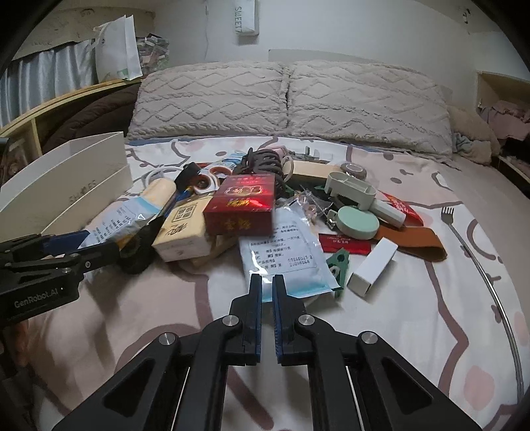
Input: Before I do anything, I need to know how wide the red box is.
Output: About 55mm.
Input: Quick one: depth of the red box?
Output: About 157mm.
